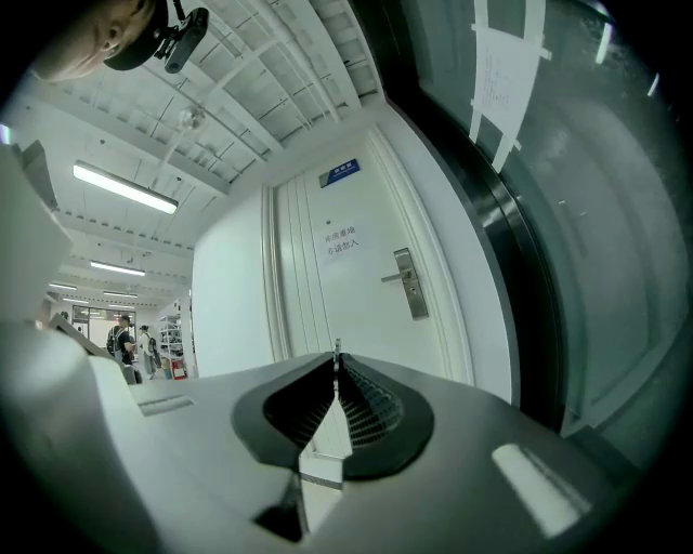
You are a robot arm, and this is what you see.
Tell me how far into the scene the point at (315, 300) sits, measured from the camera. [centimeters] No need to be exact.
94 cm
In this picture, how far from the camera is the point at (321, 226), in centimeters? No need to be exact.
99 cm
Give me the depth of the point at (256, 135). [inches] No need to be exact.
44 in
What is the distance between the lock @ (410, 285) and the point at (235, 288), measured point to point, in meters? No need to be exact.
1.32 m
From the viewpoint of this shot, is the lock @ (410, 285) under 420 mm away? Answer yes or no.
No
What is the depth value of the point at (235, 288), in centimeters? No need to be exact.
122 cm
